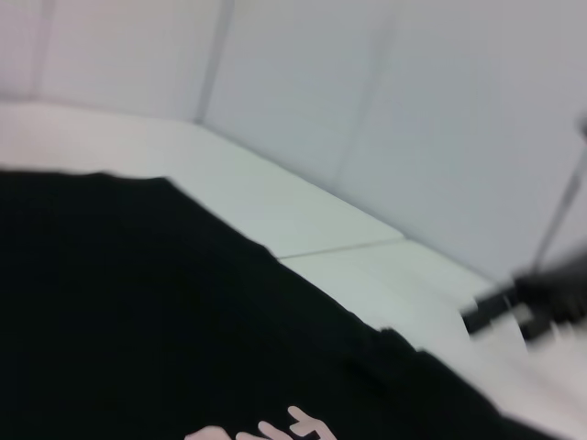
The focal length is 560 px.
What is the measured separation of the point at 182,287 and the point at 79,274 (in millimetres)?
92

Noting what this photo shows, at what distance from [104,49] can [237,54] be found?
11.37 inches

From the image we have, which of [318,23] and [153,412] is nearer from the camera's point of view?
[153,412]

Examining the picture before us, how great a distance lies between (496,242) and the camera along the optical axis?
92.2 cm

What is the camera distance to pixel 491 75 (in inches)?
35.53

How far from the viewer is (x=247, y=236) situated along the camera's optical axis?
2.359 feet

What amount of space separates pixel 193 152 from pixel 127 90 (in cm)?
20.6

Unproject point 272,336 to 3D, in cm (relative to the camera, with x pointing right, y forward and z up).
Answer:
(-1.3, 50.2, -10.2)

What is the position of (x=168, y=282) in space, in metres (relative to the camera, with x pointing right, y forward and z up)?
(-0.111, 0.525, -0.056)

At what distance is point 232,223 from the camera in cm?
74.8

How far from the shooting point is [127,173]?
0.789 metres

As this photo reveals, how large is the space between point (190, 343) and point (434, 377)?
0.233 m

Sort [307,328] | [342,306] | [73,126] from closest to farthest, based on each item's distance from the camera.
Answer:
[307,328] → [342,306] → [73,126]

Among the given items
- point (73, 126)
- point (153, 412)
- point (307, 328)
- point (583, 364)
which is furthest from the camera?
point (73, 126)

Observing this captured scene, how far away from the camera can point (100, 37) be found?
1.011 metres

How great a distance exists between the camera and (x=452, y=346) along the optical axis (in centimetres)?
63.2

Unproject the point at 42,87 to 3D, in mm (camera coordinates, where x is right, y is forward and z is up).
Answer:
(-422, 975, 236)

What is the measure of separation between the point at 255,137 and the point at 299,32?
23.2 centimetres

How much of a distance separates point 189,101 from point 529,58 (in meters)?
0.686

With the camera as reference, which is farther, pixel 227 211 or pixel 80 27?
pixel 80 27

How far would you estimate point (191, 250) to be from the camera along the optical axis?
61.1 centimetres

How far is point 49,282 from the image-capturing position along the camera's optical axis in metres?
0.454
